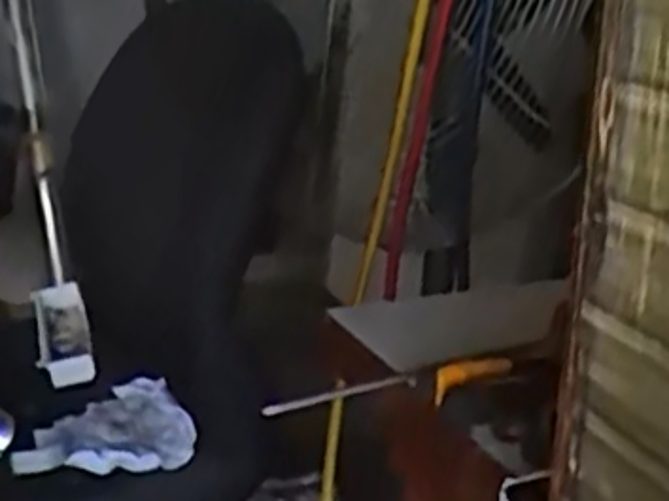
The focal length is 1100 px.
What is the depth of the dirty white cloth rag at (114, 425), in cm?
107.0
